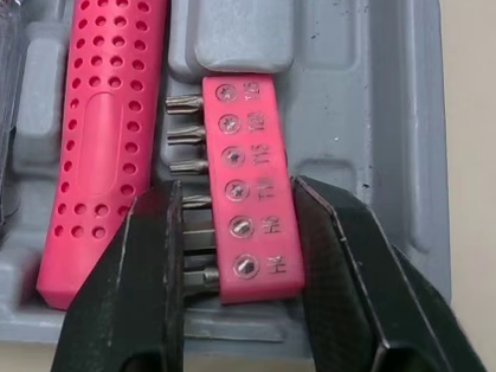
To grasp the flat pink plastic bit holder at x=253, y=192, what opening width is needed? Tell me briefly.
Looks like 1.7 centimeters.
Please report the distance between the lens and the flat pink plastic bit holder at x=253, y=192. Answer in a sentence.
The flat pink plastic bit holder at x=253, y=192 sits about 9.6 centimeters away.
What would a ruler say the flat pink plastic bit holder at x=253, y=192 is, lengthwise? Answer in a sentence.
It comes to about 4.8 centimeters.
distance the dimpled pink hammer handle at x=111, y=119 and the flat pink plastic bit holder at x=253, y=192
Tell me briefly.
approx 3.4 centimeters
